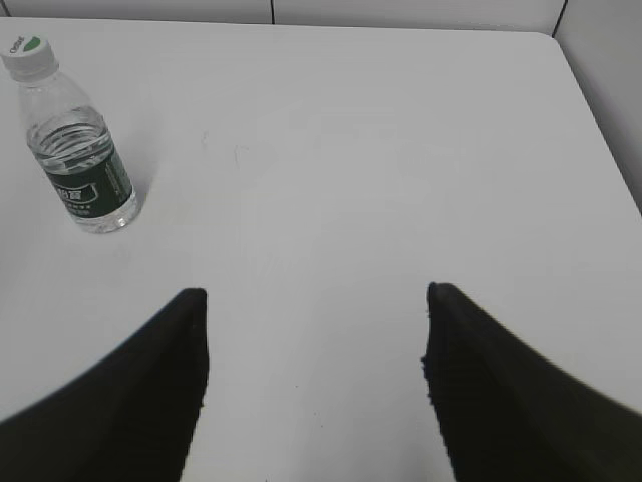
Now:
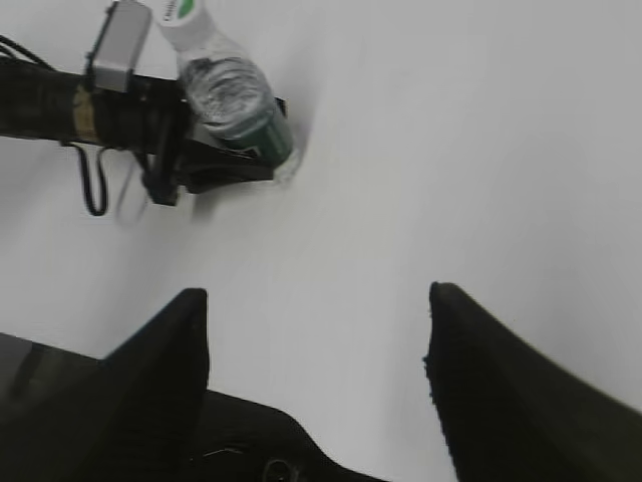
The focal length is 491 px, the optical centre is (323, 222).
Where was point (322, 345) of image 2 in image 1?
hidden
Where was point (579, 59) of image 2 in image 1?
[371, 137]
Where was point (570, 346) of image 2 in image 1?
[384, 340]
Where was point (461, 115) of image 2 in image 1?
[285, 175]
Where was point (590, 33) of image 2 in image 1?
[377, 120]
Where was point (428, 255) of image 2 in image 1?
[262, 281]
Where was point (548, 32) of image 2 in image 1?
[347, 119]
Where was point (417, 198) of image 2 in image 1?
[251, 237]
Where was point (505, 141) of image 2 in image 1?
[321, 191]
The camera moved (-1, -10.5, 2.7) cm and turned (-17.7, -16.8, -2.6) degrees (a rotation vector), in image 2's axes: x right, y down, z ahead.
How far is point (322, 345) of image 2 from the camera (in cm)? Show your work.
Match in image 1: hidden, so can't triangulate
Estimated depth ≈ 37.3 cm
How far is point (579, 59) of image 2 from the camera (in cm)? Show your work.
Match in image 1: (371, 137)
Lens distortion: small
Without the rotation = (371, 137) rotated by (17.7, 16.8, 2.6) degrees = (550, -44)
Shift in y = -44 - 59 = -103 px
Pixels from centre = -44 - 222 = -266 px
Depth = (focal length * move down - pixels from centre * move ahead) / shift = (491 * (-10.5) - (-266) * 2.7) / (-103) = (-5155.5 - (-718.2)) / (-103) = -4437.3 / (-103) = 43.1 cm
